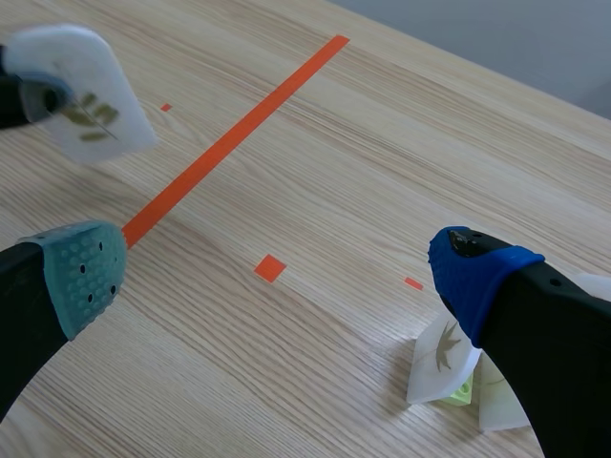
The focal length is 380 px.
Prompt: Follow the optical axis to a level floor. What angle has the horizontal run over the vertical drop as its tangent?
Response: 31 deg

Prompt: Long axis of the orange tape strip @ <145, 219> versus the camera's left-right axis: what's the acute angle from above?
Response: 57 deg

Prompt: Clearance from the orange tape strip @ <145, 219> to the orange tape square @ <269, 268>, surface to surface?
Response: 3.8 in

